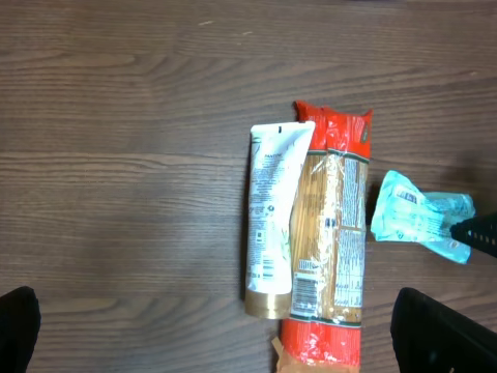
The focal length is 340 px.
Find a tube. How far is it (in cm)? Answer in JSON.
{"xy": [281, 140], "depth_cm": 37.3}
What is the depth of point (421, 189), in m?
0.41
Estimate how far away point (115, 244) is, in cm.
37.6
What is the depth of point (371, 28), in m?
0.44
